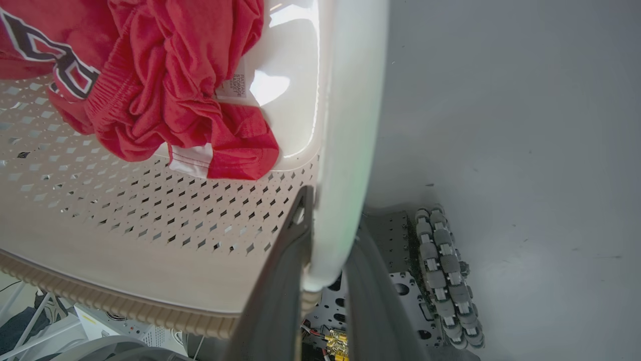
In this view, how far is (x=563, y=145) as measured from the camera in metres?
0.326

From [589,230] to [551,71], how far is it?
25.9 centimetres

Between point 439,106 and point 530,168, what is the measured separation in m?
0.162

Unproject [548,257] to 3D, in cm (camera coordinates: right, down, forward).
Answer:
(38.7, 13.3, 39.5)

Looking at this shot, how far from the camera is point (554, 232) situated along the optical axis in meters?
0.375

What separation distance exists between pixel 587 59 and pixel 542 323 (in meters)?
0.467

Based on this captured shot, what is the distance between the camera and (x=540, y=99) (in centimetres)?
31.4

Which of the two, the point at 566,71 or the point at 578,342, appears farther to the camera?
the point at 578,342

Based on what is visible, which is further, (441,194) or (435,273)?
(441,194)

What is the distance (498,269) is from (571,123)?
26.5 cm

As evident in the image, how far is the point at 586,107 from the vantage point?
0.302 m

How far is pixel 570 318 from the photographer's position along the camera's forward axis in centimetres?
42.8

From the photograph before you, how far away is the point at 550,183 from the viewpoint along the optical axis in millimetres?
350

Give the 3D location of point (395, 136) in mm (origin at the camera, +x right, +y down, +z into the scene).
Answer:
(123, -67, 389)

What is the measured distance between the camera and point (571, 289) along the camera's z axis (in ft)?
1.330

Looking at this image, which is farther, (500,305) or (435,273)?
(500,305)

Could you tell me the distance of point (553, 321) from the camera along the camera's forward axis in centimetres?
43.9

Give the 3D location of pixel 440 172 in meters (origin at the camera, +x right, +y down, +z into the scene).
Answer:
(0.196, -0.010, 0.389)

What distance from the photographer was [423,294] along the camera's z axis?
318mm

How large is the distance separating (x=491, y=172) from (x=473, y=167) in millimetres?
26

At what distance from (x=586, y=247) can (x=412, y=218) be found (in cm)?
27.6
